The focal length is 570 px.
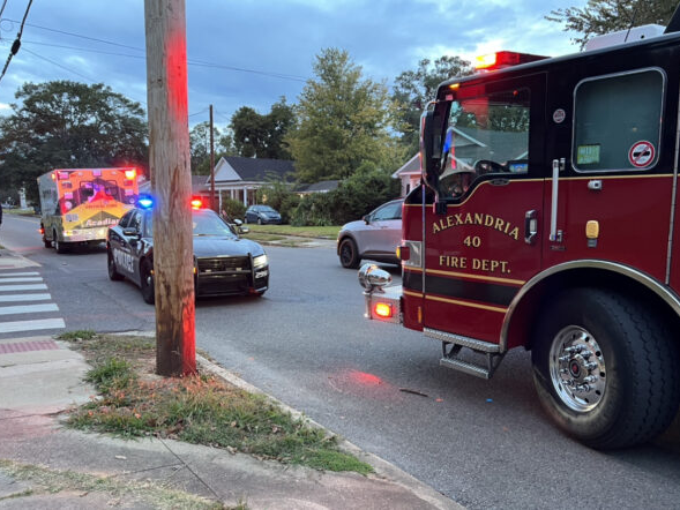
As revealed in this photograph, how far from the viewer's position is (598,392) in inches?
151

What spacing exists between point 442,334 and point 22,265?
13253 mm

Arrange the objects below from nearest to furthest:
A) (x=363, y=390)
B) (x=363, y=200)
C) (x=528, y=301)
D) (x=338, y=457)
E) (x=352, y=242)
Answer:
(x=338, y=457)
(x=528, y=301)
(x=363, y=390)
(x=352, y=242)
(x=363, y=200)

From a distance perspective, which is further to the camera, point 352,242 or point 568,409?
point 352,242

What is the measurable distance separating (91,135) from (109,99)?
16.1 ft

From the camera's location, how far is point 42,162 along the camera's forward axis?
207 feet

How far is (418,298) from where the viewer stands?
5.06m

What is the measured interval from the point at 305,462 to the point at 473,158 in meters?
2.66

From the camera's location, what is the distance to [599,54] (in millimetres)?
3745

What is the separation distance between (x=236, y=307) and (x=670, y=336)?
6543 millimetres

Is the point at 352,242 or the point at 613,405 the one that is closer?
the point at 613,405

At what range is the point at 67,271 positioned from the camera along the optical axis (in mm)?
13662

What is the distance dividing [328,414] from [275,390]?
2.52ft

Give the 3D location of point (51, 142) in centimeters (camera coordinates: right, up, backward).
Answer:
(-3291, 1283, -6412)

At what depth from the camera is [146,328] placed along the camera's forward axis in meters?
7.45

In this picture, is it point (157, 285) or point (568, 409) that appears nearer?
point (568, 409)

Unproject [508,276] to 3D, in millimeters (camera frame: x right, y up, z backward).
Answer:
(1256, -159, -4297)

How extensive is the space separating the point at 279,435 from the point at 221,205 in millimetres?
39730

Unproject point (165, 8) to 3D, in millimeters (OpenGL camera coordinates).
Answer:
(-1378, 1947, -4469)

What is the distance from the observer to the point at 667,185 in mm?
3394

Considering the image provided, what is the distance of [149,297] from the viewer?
362 inches

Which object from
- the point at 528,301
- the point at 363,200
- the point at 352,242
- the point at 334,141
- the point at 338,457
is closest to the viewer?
the point at 338,457

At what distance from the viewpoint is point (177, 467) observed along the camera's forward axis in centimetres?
327
